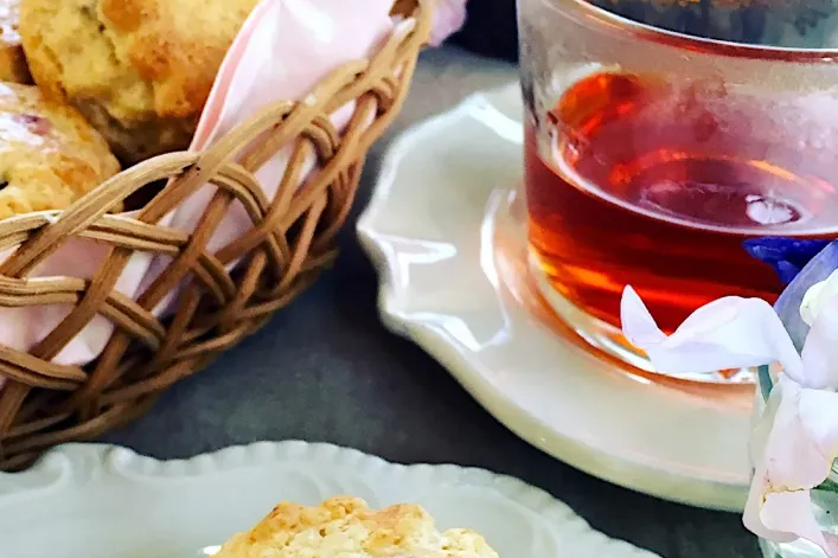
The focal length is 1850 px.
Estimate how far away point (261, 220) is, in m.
0.317
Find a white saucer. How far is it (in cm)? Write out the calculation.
Location: (515, 327)
Edge pixels: (385, 156), (722, 508)
Apparent size = √((722 - 385)² + (508 - 156)²) = 487 px
True size ≈ 9.1 cm
Depth = focal length · true size / apparent size = 1850 · 9.1 / 487 = 34.6 cm
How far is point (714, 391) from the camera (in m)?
0.333
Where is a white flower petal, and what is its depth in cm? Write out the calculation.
Location: (710, 335)
Edge pixels: (621, 328), (792, 342)
Apparent size = √((792 - 621)² + (342 - 328)²) = 172 px
True size ≈ 2.4 cm
Depth = focal length · true size / apparent size = 1850 · 2.4 / 172 = 25.8 cm
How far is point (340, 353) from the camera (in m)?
0.366
